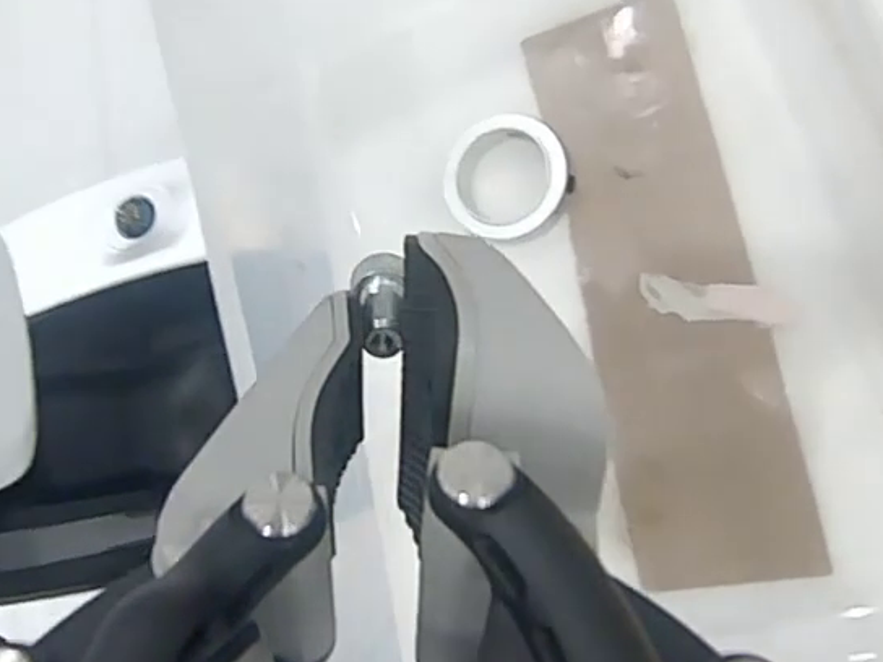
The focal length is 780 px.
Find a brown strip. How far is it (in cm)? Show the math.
Position in the image: (713, 472)
Endpoints: (593, 14), (739, 583)
Size in the image = √((739 - 593)² + (583 - 14)²) = 587 px
True size ≈ 21.4 cm
Distance = focal length × true size / size in the image = 780 × 21.4 / 587 = 28.4 cm
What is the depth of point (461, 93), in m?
0.321
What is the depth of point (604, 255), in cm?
29.2
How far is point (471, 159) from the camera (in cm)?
31.1
